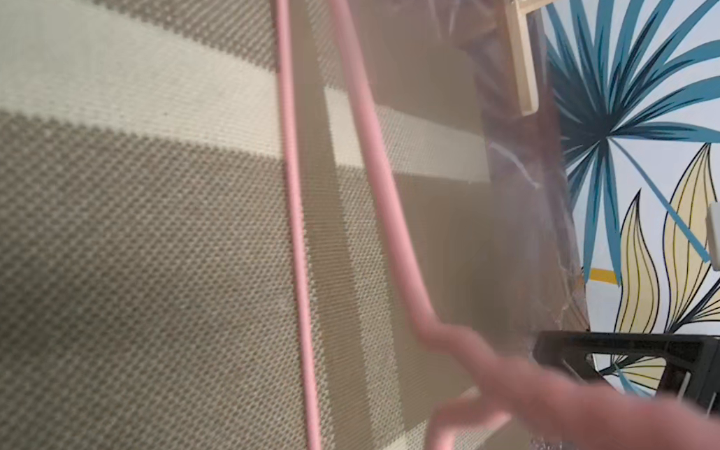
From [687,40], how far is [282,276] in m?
0.625

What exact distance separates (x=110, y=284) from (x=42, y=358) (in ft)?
0.069

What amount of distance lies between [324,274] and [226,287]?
44 mm

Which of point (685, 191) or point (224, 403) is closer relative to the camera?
point (224, 403)

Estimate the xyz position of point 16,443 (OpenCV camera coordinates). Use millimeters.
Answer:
(-72, 44, 108)

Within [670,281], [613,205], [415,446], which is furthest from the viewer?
[613,205]

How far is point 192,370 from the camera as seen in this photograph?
13.9cm

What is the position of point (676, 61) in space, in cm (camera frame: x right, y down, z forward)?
(40.2, -19.4, 55.8)

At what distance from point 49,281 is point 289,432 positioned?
0.273 ft

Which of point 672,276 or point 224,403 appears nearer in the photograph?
point 224,403

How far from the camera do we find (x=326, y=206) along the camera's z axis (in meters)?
0.195

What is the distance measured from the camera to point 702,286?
0.528 meters

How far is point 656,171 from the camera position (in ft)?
1.862

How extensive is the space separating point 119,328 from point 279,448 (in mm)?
63

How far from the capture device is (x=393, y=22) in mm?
282

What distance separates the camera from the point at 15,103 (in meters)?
0.120

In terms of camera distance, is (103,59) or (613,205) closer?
(103,59)

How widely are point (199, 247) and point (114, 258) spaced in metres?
0.024

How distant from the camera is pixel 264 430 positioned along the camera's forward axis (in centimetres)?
15.3

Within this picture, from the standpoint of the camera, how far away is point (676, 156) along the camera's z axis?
0.553m

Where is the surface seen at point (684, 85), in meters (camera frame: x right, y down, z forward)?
(0.409, -0.165, 0.550)

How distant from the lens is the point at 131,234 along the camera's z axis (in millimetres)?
134

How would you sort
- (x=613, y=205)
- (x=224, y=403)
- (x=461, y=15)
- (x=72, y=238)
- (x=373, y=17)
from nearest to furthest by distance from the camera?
(x=72, y=238)
(x=224, y=403)
(x=373, y=17)
(x=461, y=15)
(x=613, y=205)
